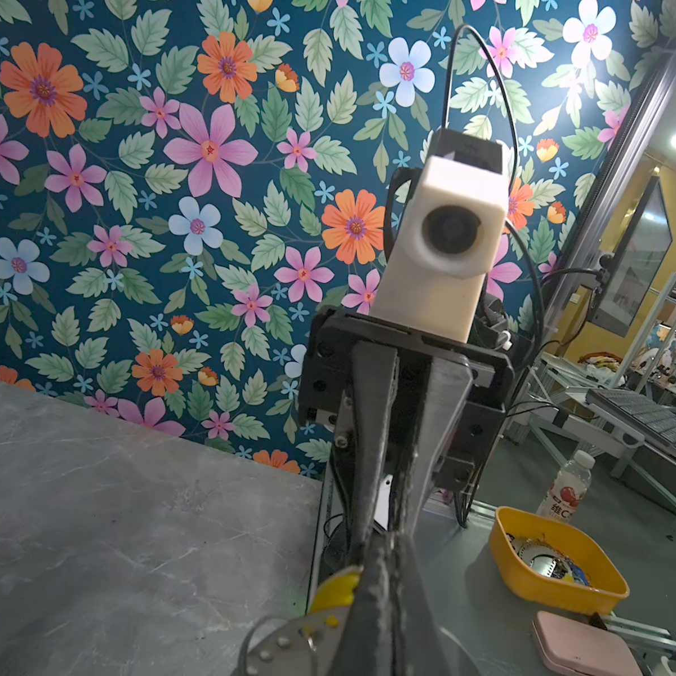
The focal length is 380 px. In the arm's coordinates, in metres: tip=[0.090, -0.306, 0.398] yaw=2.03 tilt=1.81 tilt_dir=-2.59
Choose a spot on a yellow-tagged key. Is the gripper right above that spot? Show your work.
Yellow-tagged key: pixel (337, 588)
Spot straight below the gripper: (391, 560)
Offset right in the image: about -0.012 m
Offset up in the image: about -0.012 m
Image right, in the arm's axes = (cos(yaw), sin(yaw)) = (cos(2.03), sin(2.03)) = (-0.443, 0.896)
Image up, in the arm's axes = (-sin(yaw), cos(yaw)) = (-0.896, -0.443)
Move = offset right * image right + offset up * image up = -0.012 * (-0.443, 0.896) + (-0.012) * (-0.896, -0.443) = (0.016, -0.005) m
Target = tip + move = (0.090, -0.306) + (0.016, -0.005) = (0.106, -0.311) m
Distance to move = sqrt(0.016^2 + (-0.005)^2) = 0.017 m
Lined up (within 0.02 m)? 0.017 < 0.02, so yes
